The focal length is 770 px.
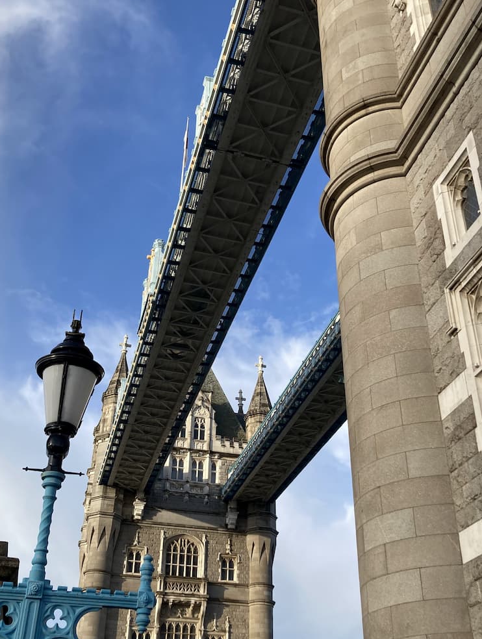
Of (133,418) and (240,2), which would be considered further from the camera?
(133,418)

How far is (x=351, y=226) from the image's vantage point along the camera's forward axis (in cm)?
1243

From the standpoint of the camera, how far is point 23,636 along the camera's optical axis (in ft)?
18.0

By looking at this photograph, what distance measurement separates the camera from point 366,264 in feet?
38.8

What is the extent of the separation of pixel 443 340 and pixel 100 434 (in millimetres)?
42844

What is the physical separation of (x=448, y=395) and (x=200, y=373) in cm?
2820

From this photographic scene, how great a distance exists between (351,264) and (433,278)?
5.39 ft

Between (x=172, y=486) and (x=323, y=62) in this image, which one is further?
(x=172, y=486)

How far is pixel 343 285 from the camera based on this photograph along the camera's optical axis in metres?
12.4

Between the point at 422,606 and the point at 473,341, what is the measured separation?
329cm

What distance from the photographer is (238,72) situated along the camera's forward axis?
2454cm

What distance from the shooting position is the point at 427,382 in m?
10.4

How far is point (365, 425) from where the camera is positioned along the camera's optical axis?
35.4 ft

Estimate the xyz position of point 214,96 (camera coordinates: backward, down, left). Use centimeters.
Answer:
(-2500, -720, 87)

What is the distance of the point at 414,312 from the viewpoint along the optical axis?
1100cm

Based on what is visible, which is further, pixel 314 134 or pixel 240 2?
pixel 314 134

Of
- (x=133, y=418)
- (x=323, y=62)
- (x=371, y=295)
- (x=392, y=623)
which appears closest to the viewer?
(x=392, y=623)

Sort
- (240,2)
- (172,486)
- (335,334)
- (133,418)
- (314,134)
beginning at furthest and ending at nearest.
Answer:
(172,486) → (133,418) → (335,334) → (314,134) → (240,2)

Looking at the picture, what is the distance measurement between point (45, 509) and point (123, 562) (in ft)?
131

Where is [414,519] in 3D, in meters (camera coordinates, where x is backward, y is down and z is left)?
(-9.50, 2.49, -2.16)

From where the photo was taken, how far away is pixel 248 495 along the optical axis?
47115mm

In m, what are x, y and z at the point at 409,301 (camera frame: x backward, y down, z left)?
(-11.11, -0.26, -2.43)

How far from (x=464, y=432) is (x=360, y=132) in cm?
565
